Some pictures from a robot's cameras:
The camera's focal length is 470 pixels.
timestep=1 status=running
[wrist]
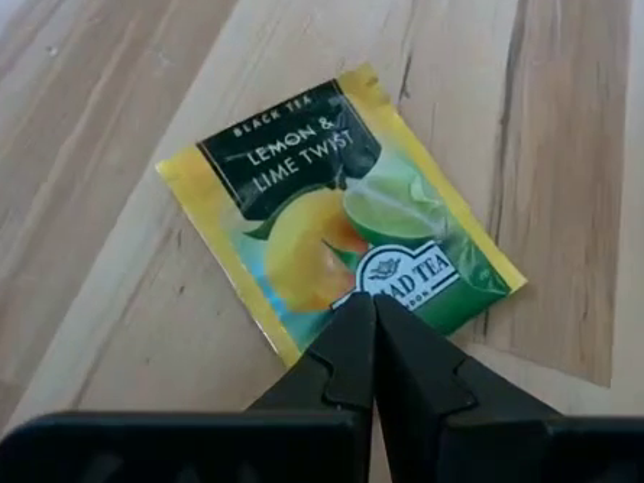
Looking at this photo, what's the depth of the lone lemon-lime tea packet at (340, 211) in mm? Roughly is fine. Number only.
113
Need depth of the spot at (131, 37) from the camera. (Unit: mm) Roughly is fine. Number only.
124
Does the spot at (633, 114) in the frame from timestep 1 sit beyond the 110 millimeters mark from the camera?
Yes.
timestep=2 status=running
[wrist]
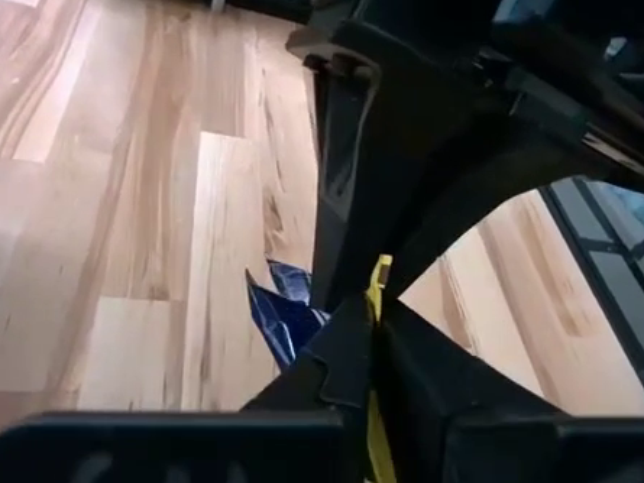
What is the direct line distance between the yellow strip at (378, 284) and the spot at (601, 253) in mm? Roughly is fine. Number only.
2216
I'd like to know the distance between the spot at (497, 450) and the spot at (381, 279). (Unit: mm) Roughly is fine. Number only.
61
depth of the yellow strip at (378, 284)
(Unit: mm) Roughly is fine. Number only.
105
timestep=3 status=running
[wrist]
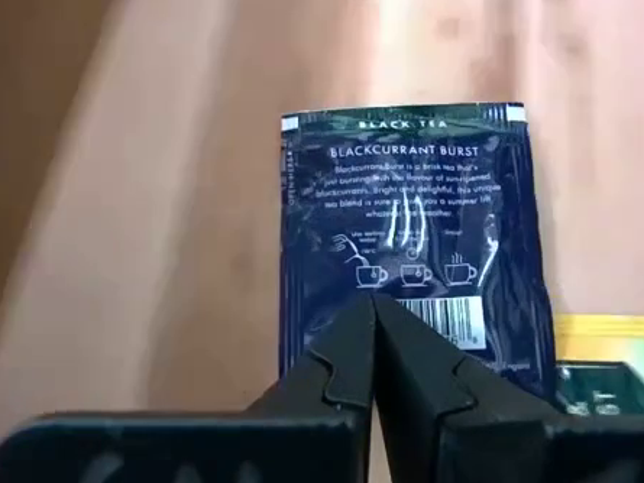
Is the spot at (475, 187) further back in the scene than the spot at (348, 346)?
Yes.
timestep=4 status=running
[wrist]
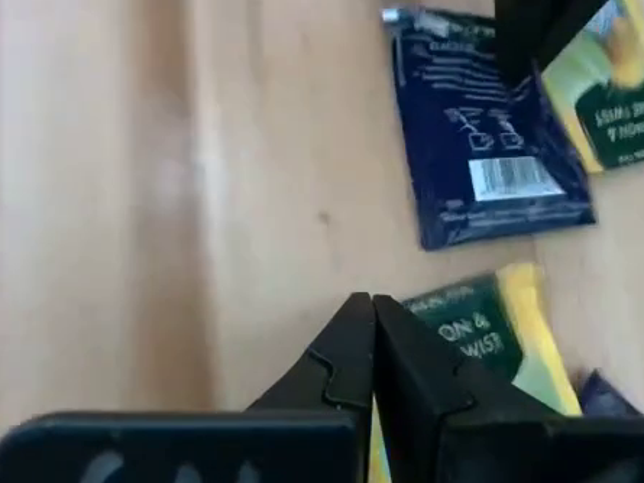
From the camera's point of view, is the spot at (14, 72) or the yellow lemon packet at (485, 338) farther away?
yellow lemon packet at (485, 338)
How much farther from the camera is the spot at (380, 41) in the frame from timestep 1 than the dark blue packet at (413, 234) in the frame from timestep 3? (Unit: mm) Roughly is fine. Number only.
23
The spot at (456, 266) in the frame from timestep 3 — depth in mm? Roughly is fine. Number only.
110
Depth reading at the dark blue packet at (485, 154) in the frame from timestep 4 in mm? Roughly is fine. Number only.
133
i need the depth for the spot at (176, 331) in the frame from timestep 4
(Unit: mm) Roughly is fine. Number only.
103
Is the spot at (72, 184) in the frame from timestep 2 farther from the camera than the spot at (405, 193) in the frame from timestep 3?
Yes.
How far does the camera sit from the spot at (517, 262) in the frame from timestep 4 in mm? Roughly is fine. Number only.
136
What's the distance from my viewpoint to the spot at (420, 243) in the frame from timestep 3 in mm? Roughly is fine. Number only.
112
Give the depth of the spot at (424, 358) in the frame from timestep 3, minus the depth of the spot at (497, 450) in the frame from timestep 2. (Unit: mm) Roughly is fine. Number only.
27
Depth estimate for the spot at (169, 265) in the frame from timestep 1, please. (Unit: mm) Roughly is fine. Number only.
106
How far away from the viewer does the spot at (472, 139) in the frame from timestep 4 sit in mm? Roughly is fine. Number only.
133
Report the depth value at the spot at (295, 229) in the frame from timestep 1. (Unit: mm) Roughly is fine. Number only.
110
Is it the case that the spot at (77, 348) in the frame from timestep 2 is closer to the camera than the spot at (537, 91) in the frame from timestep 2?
No.
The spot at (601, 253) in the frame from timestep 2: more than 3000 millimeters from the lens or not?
No.
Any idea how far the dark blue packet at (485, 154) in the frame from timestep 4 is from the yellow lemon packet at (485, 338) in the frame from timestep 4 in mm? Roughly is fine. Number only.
52
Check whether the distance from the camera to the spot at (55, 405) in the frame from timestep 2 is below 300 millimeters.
Yes.
